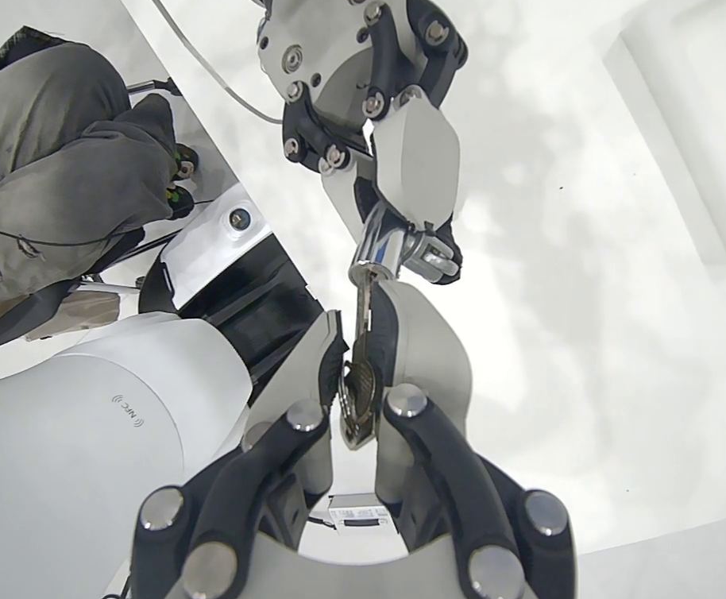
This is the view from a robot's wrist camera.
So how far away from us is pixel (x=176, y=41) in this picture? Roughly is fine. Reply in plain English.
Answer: From the lens, pixel (x=176, y=41) is about 454 mm away.
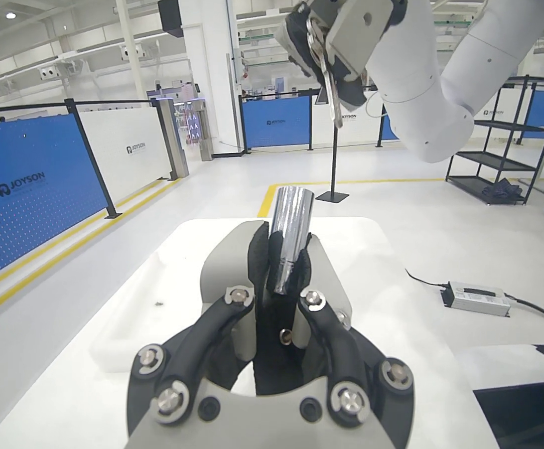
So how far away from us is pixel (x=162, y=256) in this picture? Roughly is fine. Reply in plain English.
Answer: From the lens, pixel (x=162, y=256) is about 581 mm away.
